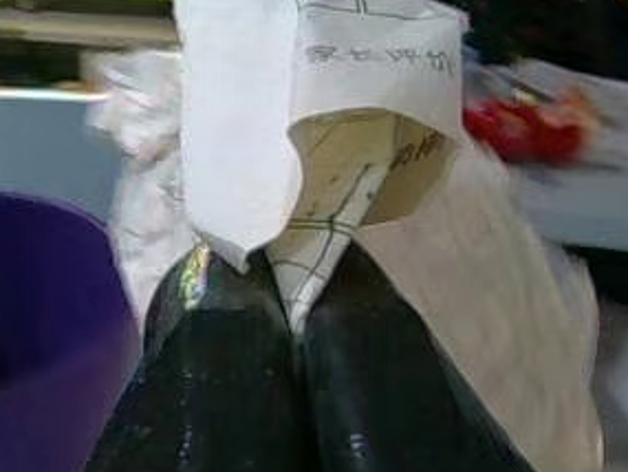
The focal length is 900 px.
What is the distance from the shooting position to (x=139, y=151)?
0.438 ft

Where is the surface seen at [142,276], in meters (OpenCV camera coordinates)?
(-0.023, 0.005, 0.117)

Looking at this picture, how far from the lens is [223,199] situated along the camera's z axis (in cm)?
8.4

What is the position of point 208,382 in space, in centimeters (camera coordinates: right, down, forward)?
(-0.8, 1.0, 6.3)

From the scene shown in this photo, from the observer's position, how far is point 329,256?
7.9cm

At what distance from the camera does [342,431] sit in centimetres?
6.5

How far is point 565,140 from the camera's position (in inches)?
45.18

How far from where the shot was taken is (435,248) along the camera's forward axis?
0.126 meters

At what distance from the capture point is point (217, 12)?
0.089 m

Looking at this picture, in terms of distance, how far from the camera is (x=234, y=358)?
66 mm

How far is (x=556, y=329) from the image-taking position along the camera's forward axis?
142 mm

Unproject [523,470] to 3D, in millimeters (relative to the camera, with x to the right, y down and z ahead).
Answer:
(14, 16, 65)
